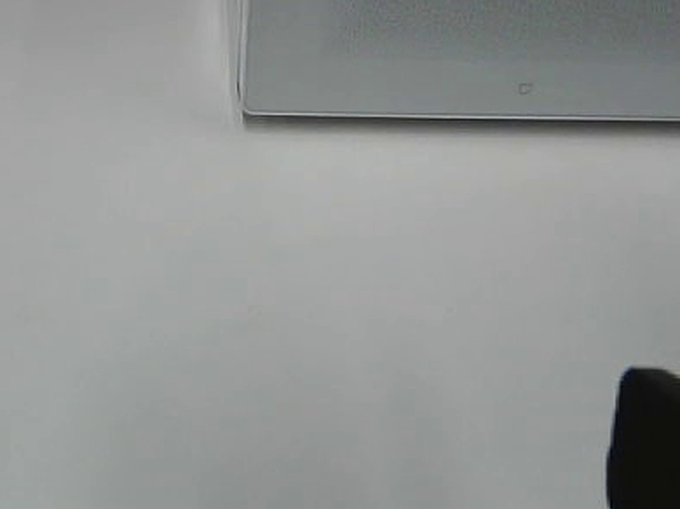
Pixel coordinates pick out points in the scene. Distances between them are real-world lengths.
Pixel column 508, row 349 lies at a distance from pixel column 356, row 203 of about 11.9 centimetres.
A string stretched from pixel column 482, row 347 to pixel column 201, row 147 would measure 20.2 centimetres.
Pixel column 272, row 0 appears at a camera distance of 44.5 centimetres.
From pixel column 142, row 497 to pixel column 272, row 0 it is 25.4 centimetres.
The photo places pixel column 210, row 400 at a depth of 40.2 centimetres.
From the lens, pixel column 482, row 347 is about 43.9 centimetres away.
